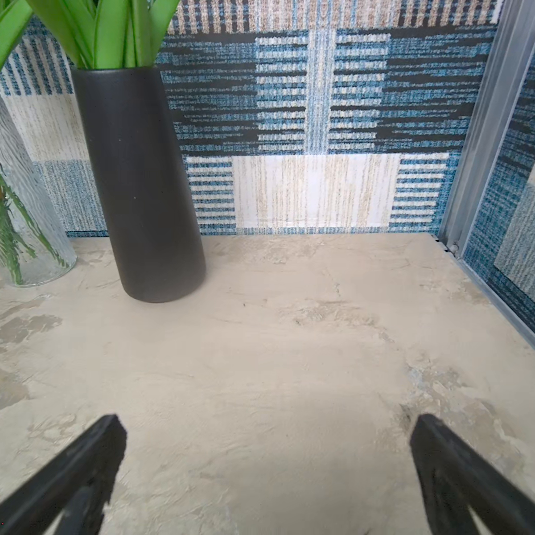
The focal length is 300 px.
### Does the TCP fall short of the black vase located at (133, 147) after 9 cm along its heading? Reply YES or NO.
YES

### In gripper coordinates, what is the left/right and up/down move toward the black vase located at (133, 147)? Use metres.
0.113 to the left / 0.054 up

